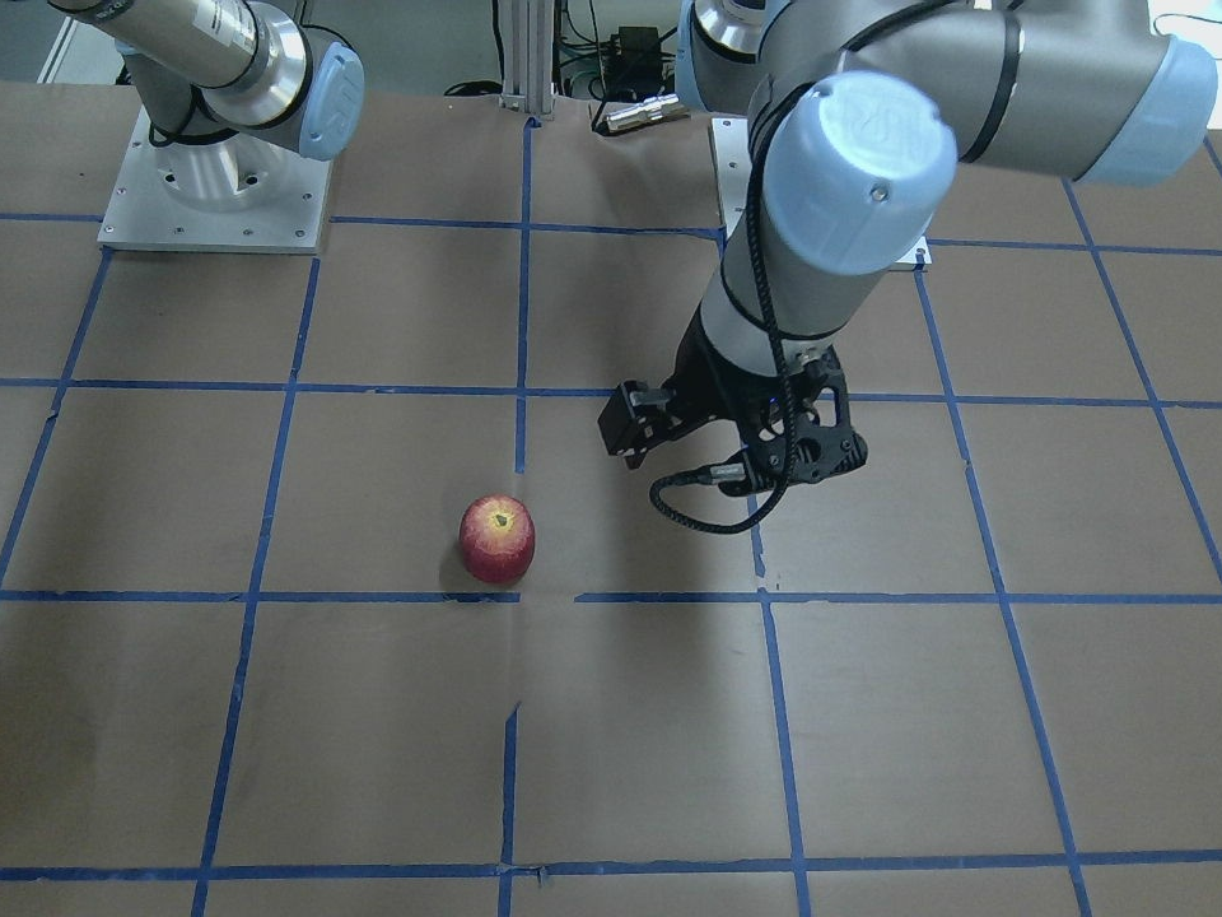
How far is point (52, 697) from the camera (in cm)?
79.0
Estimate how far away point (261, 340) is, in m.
0.99
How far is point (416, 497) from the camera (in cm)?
90.4
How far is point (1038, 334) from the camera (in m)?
1.04
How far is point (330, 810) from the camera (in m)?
0.75
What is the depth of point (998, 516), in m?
0.92
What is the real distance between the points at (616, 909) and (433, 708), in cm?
22.9
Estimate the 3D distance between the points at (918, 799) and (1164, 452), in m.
0.50
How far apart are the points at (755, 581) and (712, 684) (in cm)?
11.3
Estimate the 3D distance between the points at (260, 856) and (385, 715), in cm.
14.7
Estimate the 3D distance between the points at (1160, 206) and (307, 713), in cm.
120.2
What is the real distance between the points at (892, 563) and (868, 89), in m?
0.61
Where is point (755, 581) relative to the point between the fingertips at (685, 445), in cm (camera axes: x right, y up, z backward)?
9.2, -12.9, -21.2
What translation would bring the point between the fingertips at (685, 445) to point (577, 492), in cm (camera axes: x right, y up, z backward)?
-8.4, -4.3, -25.2
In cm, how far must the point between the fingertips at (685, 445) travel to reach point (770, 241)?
26.9
